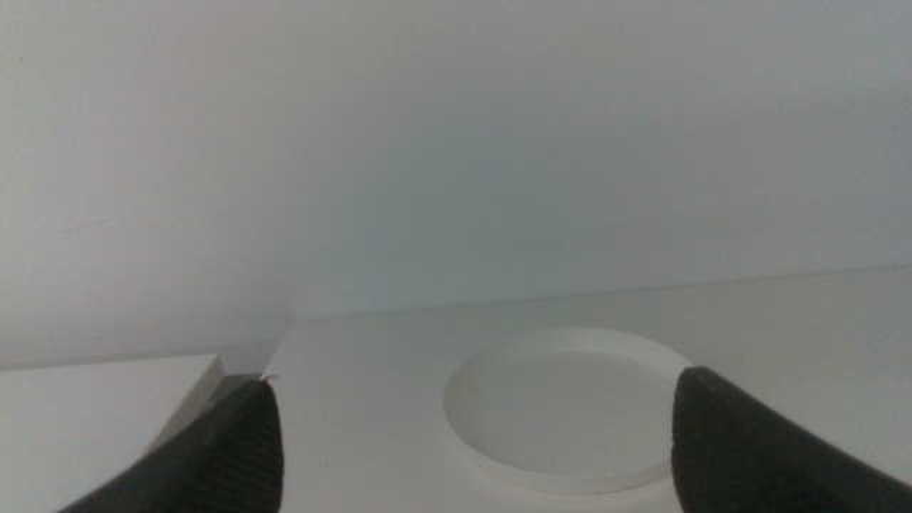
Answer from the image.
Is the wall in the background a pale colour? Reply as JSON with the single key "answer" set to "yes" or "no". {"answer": "yes"}
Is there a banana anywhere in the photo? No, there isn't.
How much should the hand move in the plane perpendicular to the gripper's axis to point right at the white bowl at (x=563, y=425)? 7.2cm to the right, then 20.2cm down
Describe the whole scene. A shallow, round white dish with nothing in it sits on a pale surface in front of a plain, light wall. Two dark gripper fingers reach in from the lower left and lower right, and another flat white surface is at the left. The lighting is dim and the picture is a little grainy.
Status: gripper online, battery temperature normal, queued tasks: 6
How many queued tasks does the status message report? 6 tasks
